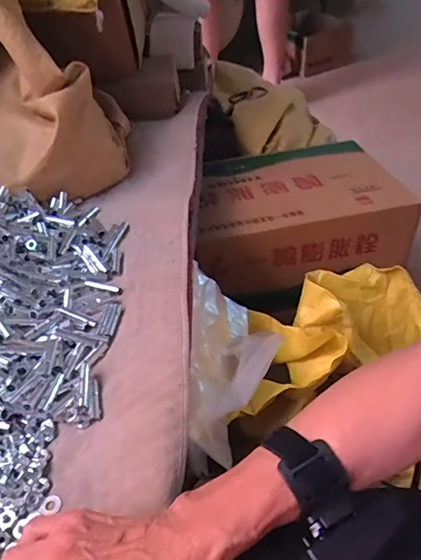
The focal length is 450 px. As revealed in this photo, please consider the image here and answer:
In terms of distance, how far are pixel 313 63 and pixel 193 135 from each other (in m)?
1.848

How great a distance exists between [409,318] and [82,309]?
56.8 centimetres

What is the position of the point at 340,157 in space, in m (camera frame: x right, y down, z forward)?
(0.256, -0.235, 0.941)

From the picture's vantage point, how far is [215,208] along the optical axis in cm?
82.0

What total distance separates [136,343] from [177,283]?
98mm

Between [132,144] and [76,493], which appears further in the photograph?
[132,144]

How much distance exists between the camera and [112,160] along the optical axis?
0.703m

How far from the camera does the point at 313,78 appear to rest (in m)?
2.387

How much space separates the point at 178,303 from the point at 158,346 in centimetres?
6.6

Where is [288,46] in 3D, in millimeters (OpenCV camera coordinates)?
(350, -1036, 2204)

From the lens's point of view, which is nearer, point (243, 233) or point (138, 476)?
point (138, 476)

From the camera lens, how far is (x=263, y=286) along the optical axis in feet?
2.689

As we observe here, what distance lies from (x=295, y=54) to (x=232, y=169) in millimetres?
1578

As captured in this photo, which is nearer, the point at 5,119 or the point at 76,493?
the point at 76,493

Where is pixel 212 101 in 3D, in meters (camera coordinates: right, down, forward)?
(0.003, -0.393, 1.076)

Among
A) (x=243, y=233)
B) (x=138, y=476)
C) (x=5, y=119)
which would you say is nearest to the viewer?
(x=138, y=476)

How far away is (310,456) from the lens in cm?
27.6

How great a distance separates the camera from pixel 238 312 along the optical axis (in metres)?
0.638

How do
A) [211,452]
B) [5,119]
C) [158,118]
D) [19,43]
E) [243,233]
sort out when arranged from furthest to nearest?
[158,118], [243,233], [5,119], [19,43], [211,452]

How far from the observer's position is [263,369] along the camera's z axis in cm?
45.1

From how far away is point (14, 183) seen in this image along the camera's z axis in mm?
618

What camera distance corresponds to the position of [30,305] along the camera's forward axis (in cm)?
48.4

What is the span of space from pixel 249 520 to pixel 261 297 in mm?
573
